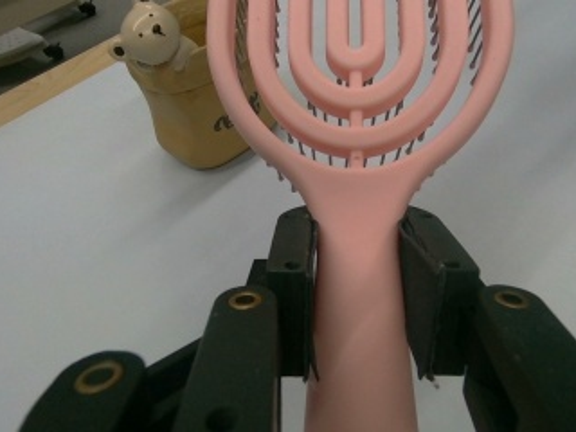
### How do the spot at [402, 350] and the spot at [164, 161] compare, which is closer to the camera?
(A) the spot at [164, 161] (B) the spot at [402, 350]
(B) the spot at [402, 350]

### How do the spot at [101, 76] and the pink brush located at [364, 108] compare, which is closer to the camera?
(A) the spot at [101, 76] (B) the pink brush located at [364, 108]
(B) the pink brush located at [364, 108]

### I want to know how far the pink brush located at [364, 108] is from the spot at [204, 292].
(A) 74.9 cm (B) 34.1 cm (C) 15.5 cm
(C) 15.5 cm

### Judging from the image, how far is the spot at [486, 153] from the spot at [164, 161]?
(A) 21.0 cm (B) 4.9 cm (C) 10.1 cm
(A) 21.0 cm

